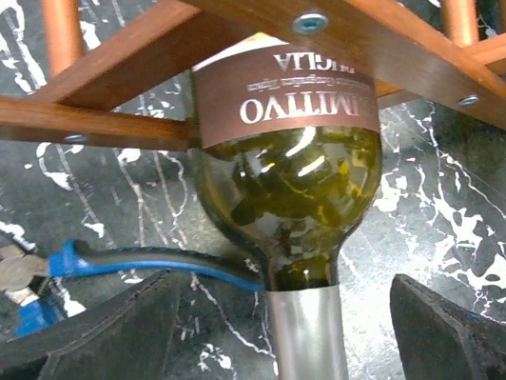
What is the forward (approach-axis) distance from the jaw tips to the wine rack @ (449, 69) in m? Return JSON. Answer: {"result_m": 0.04}
Quick one: fingertip distance to the bottle @ (286, 154) in m? Return JSON. Answer: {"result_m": 0.05}
gripper axis vs the wine rack: inside 0.044 meters? Return JSON. Answer: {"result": false}
